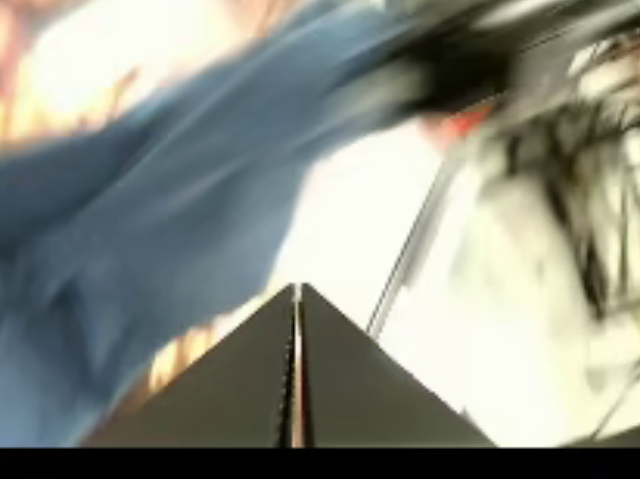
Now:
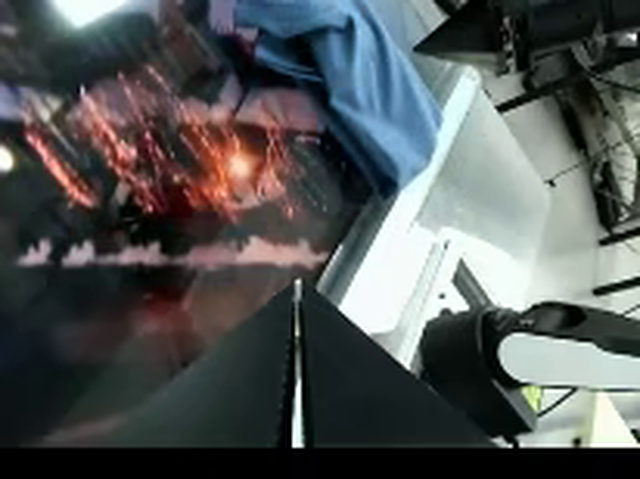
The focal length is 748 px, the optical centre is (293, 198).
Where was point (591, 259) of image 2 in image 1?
[582, 339]
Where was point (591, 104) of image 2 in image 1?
[573, 180]
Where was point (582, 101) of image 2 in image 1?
[564, 177]
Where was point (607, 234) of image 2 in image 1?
[596, 312]
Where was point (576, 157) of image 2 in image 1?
[561, 234]
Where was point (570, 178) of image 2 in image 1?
[556, 257]
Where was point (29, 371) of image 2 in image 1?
out of view
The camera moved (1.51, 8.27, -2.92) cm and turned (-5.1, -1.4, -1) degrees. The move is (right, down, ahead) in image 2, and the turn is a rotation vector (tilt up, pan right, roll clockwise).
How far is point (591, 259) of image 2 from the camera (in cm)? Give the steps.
In image 1: (582, 339)
Lens distortion: small
Without the rotation = (582, 339) rotated by (5.1, 1.4, 1) degrees = (597, 277)
Disparity in y = 277 - 259 = 18 px
Pixels from centre = 277 - 198 = 79 px
Depth = (focal length * move down - pixels from centre * move ahead) / disparity = (748 * 8.27 - 79 * (-2.92)) / 18 = (6185.96 - (-230.68)) / 18 = 6416.64 / 18 = 356.5 cm
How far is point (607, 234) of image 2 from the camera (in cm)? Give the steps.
In image 1: (596, 312)
Lens distortion: small
Without the rotation = (596, 312) rotated by (5.1, 1.4, 1) degrees = (613, 251)
Disparity in y = 251 - 234 = 17 px
Pixels from centre = 251 - 198 = 53 px
Depth = (focal length * move down - pixels from centre * move ahead) / disparity = (748 * 8.27 - 53 * (-2.92)) / 17 = (6185.96 - (-154.76)) / 17 = 6340.72 / 17 = 373.0 cm
